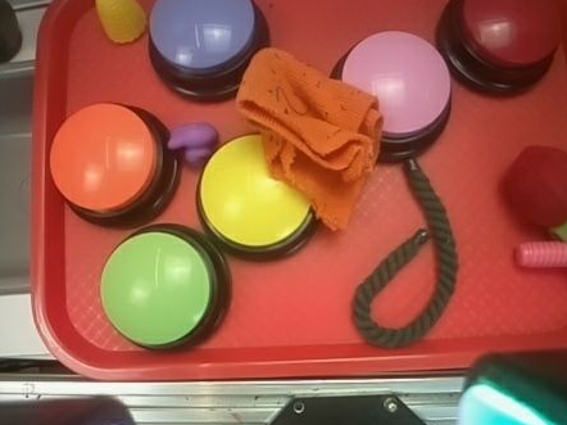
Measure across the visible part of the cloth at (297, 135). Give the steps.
True span ≈ 8.4 cm
Edge pixels: (236, 104), (371, 172)
Span in the image = √((371 − 236)² + (172 − 104)²) = 151 px
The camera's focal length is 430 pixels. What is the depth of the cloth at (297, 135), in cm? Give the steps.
Distance from the camera = focal length × true span / span in the image = 430 × 8.4 / 151 = 23.9 cm
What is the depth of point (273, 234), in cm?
26.5
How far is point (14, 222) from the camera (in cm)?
29.5
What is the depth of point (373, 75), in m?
0.265
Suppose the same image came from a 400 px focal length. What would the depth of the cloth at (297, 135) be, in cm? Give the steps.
Distance from the camera = focal length × true span / span in the image = 400 × 8.4 / 151 = 22.3 cm
